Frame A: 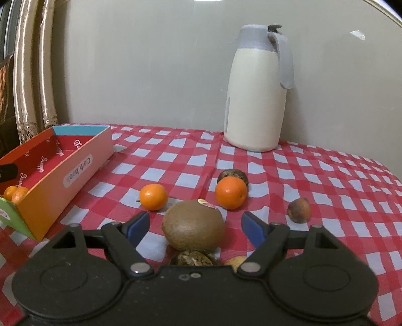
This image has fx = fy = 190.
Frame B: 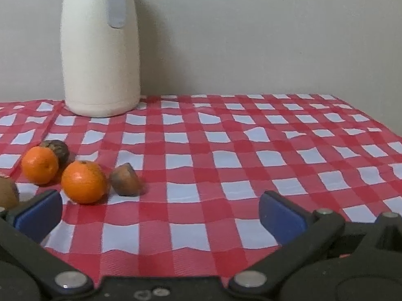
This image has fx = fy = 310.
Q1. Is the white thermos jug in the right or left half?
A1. left

